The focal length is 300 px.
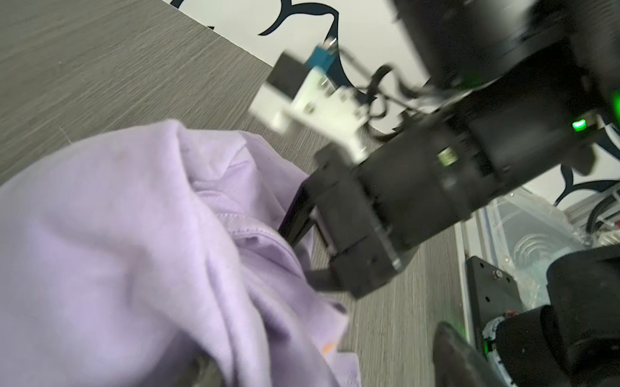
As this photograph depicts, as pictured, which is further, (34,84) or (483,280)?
(483,280)

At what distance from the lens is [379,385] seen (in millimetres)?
241

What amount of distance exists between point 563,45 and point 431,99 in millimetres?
54

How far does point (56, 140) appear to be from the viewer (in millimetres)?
248

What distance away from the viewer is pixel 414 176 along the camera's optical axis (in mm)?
135

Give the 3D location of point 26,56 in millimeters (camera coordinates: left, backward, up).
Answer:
(253, -279, 116)

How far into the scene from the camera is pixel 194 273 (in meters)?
0.082

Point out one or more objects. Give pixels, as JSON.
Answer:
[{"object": "cloth", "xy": [80, 262]}]

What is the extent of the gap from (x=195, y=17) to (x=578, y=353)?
58.1 centimetres

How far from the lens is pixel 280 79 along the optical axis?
18.3cm

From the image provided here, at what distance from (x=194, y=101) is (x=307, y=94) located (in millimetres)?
201

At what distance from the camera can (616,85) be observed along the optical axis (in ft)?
0.313

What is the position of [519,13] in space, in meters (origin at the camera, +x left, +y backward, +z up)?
(-0.074, -0.097, 0.060)

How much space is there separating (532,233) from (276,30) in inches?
19.57

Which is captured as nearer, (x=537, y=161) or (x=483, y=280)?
(x=537, y=161)

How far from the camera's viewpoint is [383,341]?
0.863 feet

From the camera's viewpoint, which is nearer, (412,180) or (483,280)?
(412,180)

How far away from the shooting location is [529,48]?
10.2 cm
